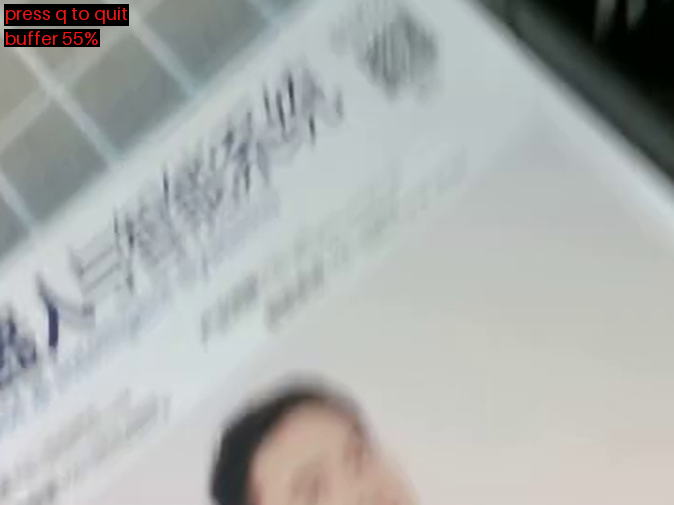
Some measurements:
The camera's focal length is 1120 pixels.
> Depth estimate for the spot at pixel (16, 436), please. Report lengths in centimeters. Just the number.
32.8
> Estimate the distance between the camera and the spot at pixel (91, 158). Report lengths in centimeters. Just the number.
41.4
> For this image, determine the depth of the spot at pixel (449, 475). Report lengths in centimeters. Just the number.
27.8
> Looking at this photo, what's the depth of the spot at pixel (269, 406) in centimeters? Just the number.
30.1
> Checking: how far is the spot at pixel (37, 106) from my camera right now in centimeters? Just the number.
43.2
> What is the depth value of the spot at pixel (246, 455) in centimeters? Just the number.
29.9
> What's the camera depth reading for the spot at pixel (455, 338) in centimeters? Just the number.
28.9
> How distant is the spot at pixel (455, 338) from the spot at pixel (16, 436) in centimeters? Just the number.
13.5
